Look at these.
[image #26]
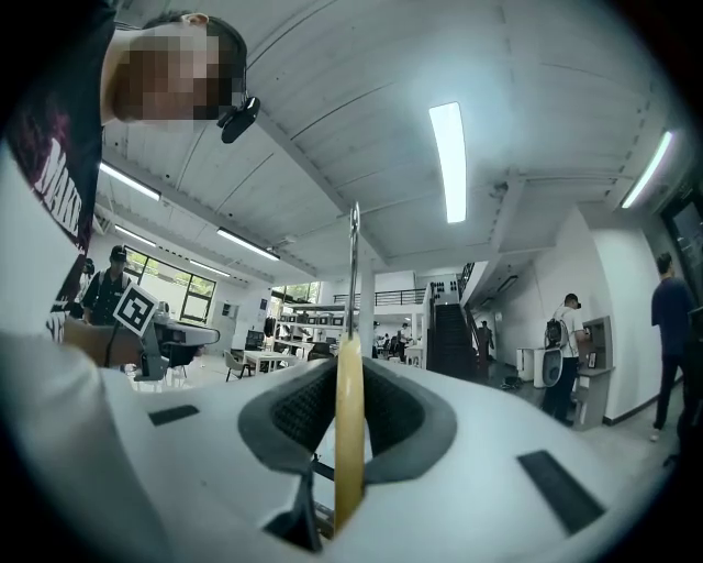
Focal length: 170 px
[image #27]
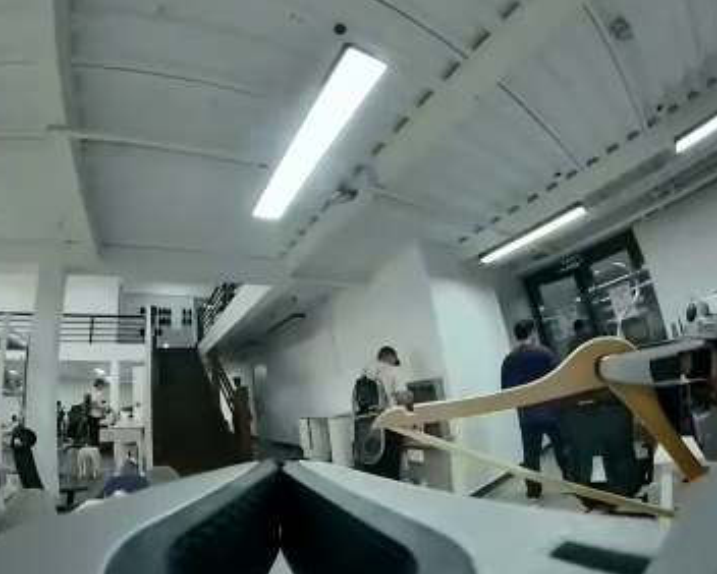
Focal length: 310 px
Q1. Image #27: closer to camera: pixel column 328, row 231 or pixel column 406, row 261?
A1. pixel column 328, row 231

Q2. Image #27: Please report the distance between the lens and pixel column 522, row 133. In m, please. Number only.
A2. 2.21

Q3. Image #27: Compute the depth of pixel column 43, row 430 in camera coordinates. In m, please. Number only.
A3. 1.41

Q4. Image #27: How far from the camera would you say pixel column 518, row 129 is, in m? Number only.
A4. 2.16

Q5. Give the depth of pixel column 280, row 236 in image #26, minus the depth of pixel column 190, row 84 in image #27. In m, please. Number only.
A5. 1.53

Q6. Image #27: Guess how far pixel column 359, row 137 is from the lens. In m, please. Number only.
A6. 1.98

